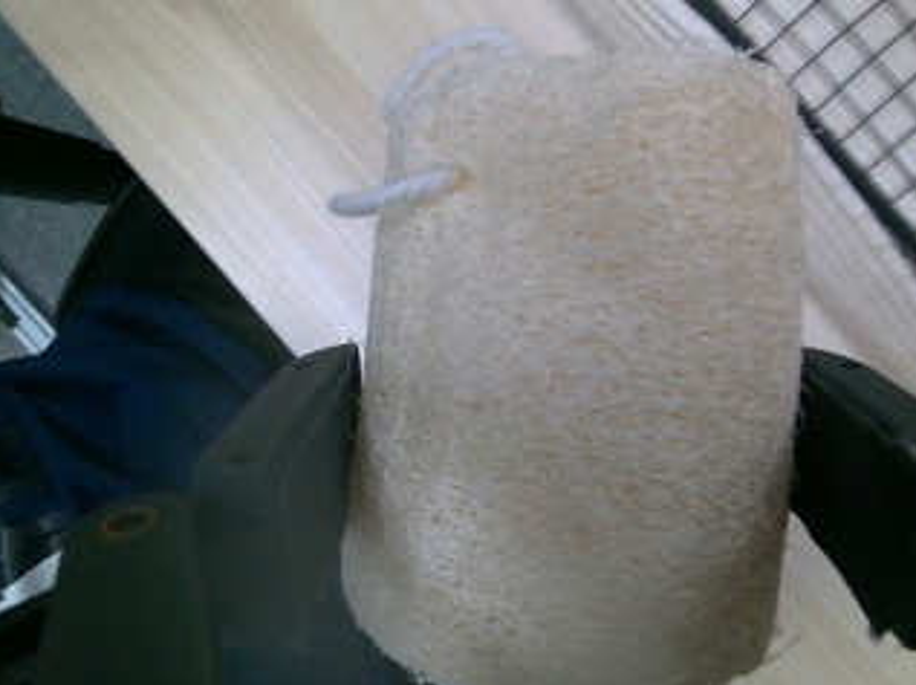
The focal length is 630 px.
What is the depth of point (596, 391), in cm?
6.0
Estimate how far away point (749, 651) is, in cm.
7.0
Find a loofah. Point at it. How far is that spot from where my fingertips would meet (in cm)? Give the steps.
Where the fingertips would meet: at (560, 383), depth: about 11.2 cm
Loofah: at (579, 333), depth: about 6.0 cm
Forward = object depth - fingertip depth = 6.0 - 11.2 = -5.2 cm
Right of the fingertips: about -0.2 cm
Down from the fingertips: about -0.8 cm
Straight-line distance = sqrt(forward^2 + right^2 + down^2) = sqrt((-5.2)^2 + (-0.2)^2 + (-0.8)^2) = 5.3 cm
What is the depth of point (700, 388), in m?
0.060
